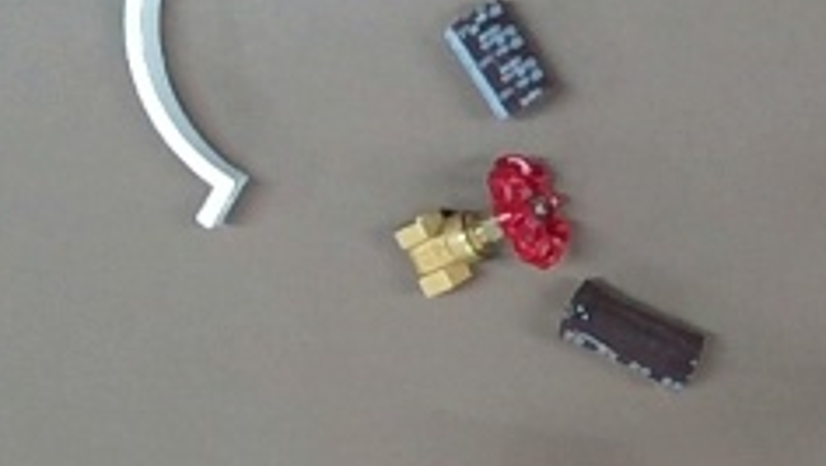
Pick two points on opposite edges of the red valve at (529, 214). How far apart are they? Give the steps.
True size ~ 5.0 cm
Endpoints: (507, 155), (548, 263)
Apparent size = sqrt((548 - 507)**2 + (263 - 155)**2) = 116 px
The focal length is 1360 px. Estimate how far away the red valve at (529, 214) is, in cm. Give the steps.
Distance from the camera = focal length * true size / apparent size = 1360 * 5.0 / 116 = 58.6 cm
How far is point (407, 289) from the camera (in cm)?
63.6
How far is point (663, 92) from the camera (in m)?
0.613
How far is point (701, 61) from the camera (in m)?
0.609
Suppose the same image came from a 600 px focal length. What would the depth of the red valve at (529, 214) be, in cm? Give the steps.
Distance from the camera = focal length * true size / apparent size = 600 * 5.0 / 116 = 25.9 cm
